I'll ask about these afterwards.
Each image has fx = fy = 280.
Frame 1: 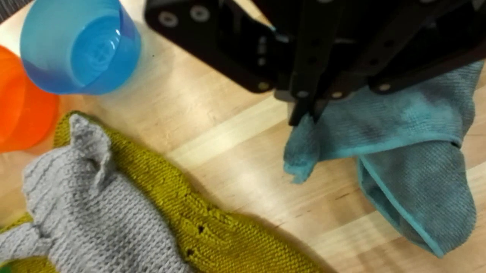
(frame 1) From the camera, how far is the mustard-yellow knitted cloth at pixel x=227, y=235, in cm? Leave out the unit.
20.4
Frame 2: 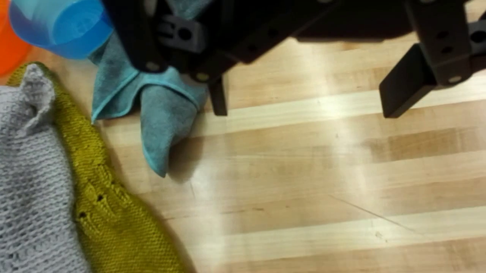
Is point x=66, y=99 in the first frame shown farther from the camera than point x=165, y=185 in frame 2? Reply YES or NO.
YES.
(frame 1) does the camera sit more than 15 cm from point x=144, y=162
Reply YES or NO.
YES.
